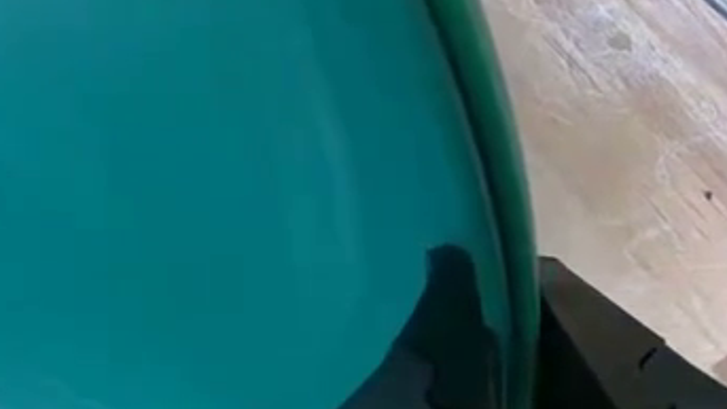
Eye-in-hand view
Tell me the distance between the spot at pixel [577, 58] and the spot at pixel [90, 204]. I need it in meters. about 0.121 m
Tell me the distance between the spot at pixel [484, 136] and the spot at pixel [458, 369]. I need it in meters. about 0.030 m
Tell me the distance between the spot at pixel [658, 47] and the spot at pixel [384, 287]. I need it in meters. about 0.104 m
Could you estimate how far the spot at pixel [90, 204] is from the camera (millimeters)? about 140 mm
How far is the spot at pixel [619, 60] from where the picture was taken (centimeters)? about 17.0 cm
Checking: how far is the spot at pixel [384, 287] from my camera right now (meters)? about 0.116 m
